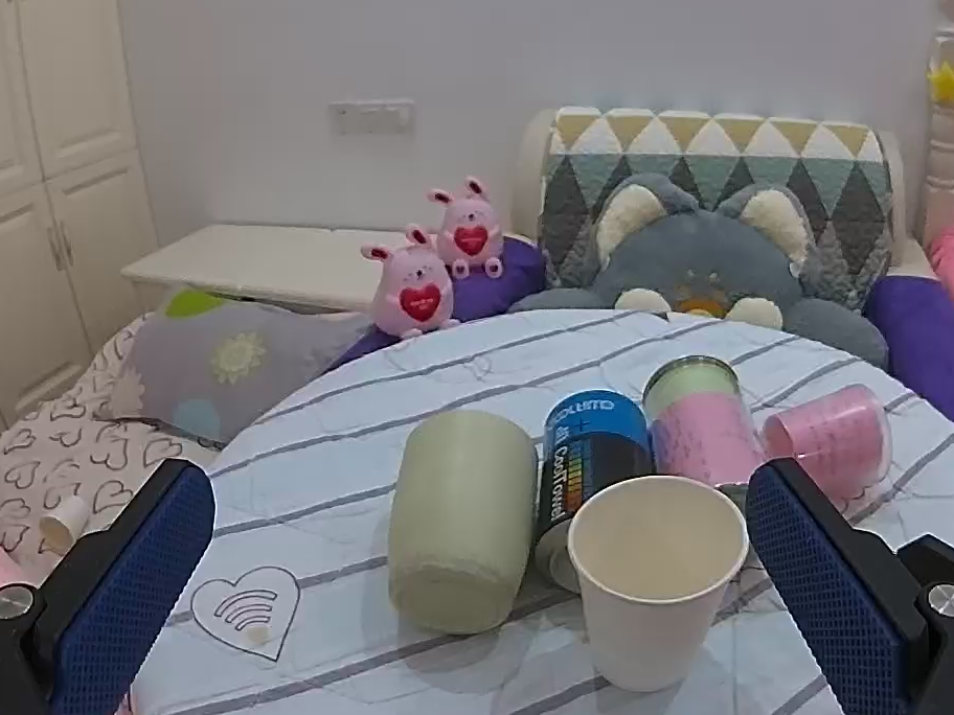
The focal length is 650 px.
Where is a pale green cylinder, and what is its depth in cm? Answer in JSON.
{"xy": [463, 507], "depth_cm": 29.4}
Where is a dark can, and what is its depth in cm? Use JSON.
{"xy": [596, 441], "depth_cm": 33.8}
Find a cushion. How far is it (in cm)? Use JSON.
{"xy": [835, 173], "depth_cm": 100.8}
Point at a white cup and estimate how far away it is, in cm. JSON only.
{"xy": [655, 546], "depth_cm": 26.2}
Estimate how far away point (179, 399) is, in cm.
116.4
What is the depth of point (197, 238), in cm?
175.7
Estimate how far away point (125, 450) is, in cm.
111.4
